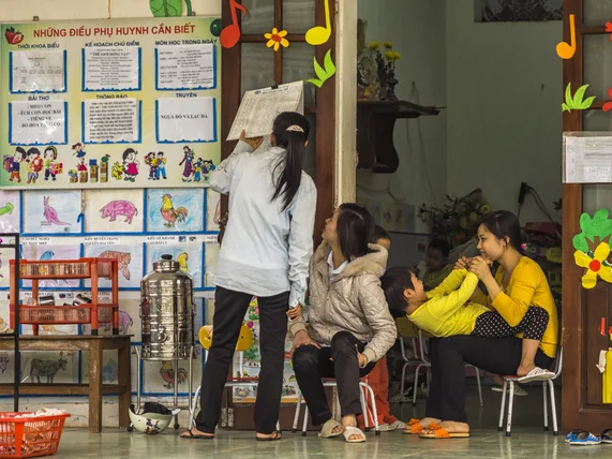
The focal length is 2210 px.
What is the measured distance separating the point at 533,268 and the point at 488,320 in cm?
38

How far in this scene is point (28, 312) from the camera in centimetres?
1274

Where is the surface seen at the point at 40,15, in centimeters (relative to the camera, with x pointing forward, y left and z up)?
(1335, 160, 129)

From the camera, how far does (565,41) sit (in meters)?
11.9

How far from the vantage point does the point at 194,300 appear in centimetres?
1290

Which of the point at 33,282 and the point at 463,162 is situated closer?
the point at 33,282

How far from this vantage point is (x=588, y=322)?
11.7 metres

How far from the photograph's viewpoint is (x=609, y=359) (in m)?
11.5

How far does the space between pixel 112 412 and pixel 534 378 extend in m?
2.75

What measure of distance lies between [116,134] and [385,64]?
4.10 metres

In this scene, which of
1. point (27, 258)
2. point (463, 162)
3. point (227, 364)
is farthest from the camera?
point (463, 162)

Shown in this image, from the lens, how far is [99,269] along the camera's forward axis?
41.9 feet

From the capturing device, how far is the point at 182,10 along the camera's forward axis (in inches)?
515

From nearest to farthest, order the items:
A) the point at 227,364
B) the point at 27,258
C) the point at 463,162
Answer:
the point at 227,364
the point at 27,258
the point at 463,162

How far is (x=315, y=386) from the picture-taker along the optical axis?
11520 millimetres

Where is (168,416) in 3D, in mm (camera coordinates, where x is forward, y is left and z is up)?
(12101, 750, -1022)

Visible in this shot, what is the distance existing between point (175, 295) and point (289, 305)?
1.36 metres

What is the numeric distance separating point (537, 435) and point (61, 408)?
3.00 meters

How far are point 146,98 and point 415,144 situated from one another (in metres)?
6.64

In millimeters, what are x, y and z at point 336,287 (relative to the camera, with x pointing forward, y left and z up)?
(11657, -158, -308)

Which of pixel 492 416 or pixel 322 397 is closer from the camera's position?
pixel 322 397

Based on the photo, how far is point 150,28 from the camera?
43.2 ft
